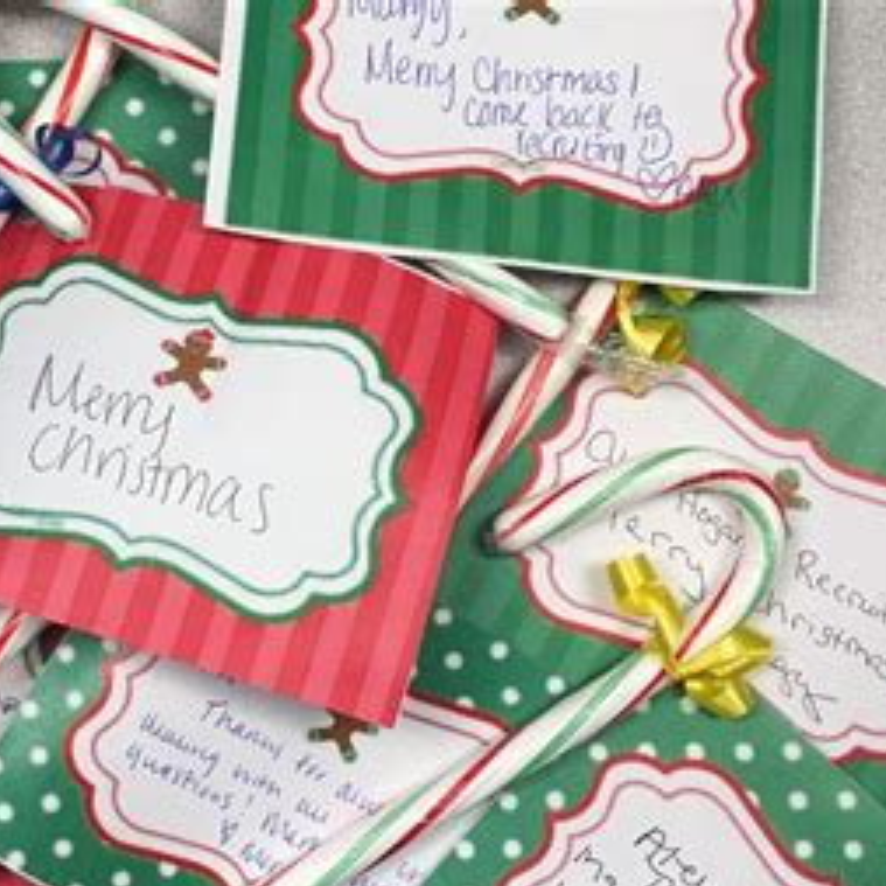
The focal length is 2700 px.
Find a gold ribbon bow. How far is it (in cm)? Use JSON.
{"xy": [667, 639], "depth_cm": 55.1}
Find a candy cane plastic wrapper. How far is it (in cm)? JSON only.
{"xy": [548, 723], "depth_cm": 55.2}
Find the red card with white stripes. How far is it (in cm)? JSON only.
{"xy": [197, 446], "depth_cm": 55.5}
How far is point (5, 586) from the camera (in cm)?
55.2
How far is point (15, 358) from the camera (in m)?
0.564
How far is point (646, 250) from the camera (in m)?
0.559
